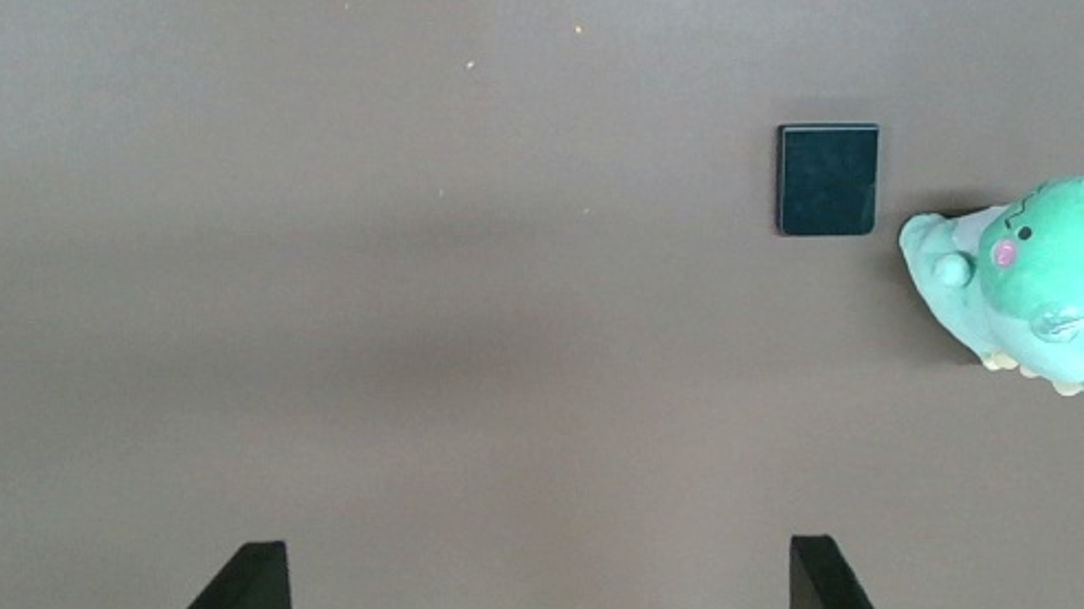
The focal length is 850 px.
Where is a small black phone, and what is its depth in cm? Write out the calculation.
Pixel: (827, 183)
Opposite edges: (826, 124), (826, 236)
Span in the image = 236 − 124 = 112 px
Real span ≈ 8.4 cm
Depth = focal length × real span / span in the image = 850 × 8.4 / 112 = 63.8 cm
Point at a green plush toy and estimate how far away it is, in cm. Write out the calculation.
Pixel: (1043, 282)
Opposite edges: (1020, 199), (1072, 395)
Span in the image = √((1072 − 1020)² + (395 − 199)²) = 203 px
Real span ≈ 12.4 cm
Depth = focal length × real span / span in the image = 850 × 12.4 / 203 = 51.9 cm
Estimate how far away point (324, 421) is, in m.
0.676
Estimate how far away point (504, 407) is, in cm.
67.5
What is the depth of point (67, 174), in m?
0.637
